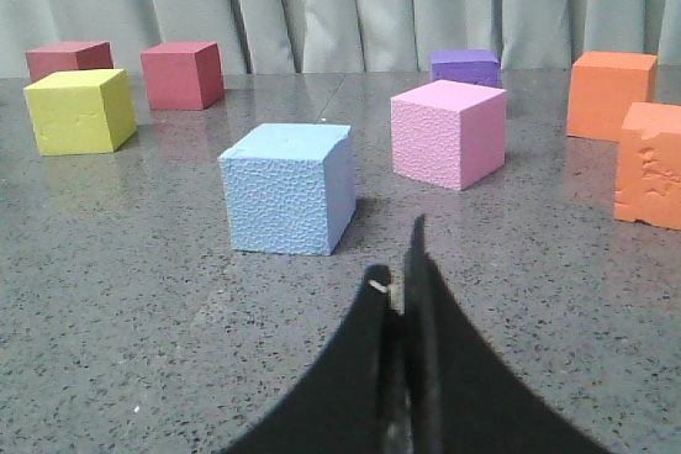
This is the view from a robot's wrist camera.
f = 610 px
If you widened the canvas to add room next to the pebbled block @ (80,109) on the side away from the smooth block @ (448,123), which edge would you extend, left or right?
Left
If a visual-servo error is the smooth block @ (448,123)'s pixel position minus the pebbled block @ (80,109)'s, does the x part of that error point left or right?
Right
